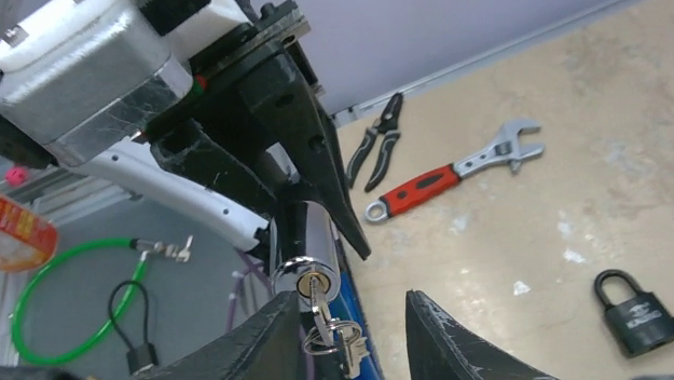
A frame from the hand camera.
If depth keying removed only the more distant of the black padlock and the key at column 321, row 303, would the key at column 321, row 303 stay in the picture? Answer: yes
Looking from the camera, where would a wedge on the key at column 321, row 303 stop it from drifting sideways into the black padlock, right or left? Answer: right
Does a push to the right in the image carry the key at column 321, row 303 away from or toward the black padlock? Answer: toward
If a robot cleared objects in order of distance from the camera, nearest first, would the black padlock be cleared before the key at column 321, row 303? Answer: no
